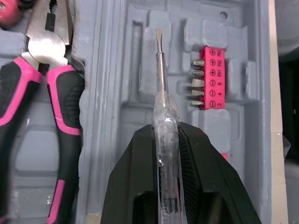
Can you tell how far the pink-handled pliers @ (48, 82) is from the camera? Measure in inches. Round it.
5 inches
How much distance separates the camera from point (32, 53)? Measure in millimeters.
131 millimeters
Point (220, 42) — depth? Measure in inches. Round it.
6 inches
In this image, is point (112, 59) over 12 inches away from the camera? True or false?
false
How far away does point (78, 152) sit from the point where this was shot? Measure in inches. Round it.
5 inches
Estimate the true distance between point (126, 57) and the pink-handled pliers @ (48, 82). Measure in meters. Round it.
0.05 meters
